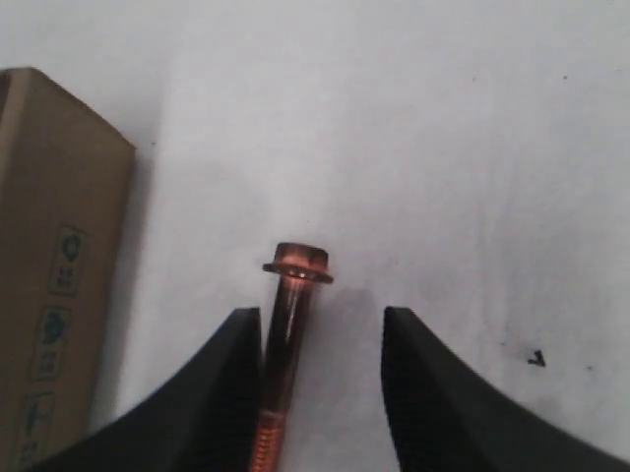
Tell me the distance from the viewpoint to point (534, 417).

7.2 cm

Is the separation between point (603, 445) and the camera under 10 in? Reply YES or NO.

YES

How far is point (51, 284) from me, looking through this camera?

13.4 cm

